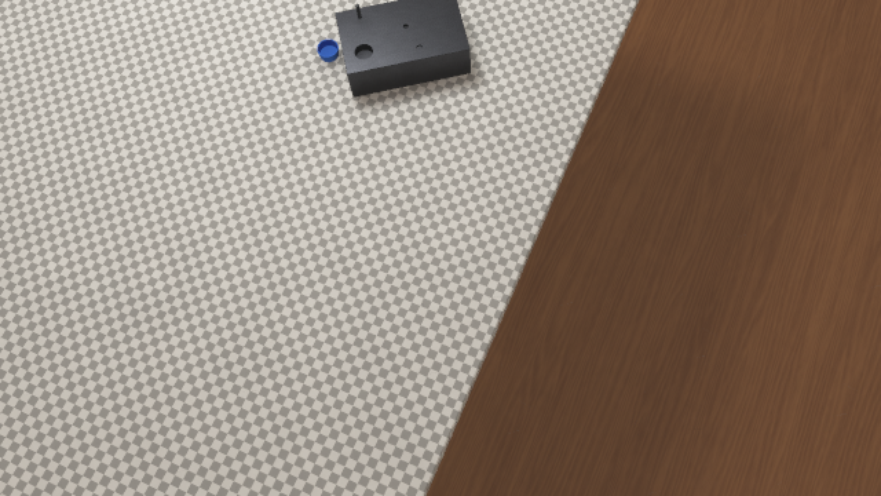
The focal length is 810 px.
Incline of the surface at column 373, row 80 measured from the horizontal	90°
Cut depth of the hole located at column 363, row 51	14 millimeters
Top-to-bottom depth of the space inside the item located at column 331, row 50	12 millimeters
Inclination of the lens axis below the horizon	69°
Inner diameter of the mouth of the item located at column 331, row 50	28 millimeters
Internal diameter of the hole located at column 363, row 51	25 millimeters
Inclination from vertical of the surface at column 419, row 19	90°
